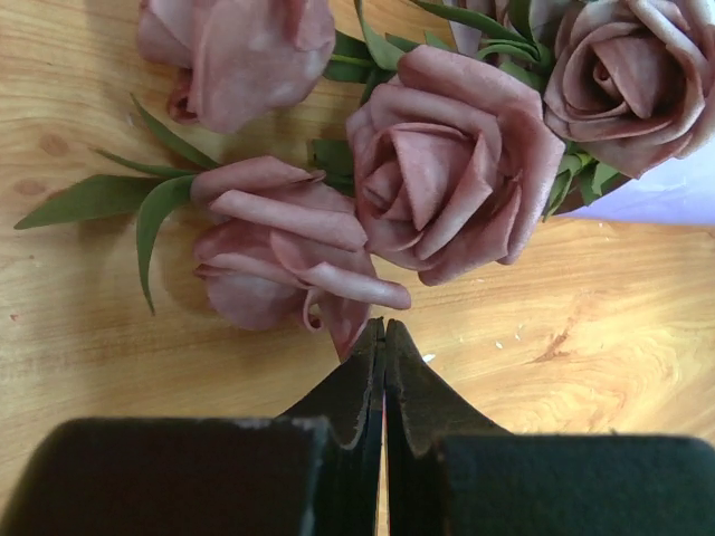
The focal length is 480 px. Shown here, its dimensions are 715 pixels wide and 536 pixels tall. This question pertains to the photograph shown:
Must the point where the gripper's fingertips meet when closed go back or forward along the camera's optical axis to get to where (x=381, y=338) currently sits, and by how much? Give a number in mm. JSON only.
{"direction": "back", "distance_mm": 27}

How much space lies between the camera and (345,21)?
0.147 m

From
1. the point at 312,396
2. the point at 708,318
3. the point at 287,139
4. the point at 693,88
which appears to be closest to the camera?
the point at 312,396

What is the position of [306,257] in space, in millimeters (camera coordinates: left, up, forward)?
(12, 2, 113)

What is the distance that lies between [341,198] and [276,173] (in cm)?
1.6

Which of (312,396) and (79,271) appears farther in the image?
(79,271)

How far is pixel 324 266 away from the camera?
4.28 inches

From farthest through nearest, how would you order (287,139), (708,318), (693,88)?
(708,318), (287,139), (693,88)

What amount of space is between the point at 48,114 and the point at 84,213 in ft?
0.075

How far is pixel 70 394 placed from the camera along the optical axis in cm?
11.7

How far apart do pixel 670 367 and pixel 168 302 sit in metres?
0.273

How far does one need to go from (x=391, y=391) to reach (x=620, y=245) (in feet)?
0.623

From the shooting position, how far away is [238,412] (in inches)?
5.45

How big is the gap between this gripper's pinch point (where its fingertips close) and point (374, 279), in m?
0.040

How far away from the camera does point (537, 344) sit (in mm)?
203

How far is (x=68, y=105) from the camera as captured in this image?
11.3 centimetres

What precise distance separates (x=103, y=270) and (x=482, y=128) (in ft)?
0.307

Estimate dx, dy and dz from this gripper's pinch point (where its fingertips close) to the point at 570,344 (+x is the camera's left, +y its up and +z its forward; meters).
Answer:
(-0.089, -0.016, 0.066)

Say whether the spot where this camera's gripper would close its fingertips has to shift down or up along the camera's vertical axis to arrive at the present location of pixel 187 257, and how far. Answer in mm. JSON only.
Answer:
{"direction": "up", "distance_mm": 22}

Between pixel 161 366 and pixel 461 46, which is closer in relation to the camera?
pixel 161 366

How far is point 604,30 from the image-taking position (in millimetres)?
116

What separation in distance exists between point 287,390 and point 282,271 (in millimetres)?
48

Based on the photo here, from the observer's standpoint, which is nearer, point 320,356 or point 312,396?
point 312,396

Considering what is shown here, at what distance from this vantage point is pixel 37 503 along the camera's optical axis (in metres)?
0.031

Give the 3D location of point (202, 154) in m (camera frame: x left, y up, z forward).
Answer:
(0.040, 0.029, 0.127)

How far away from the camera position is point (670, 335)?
0.864 feet

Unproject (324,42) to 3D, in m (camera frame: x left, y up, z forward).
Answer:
(0.007, 0.048, 0.103)
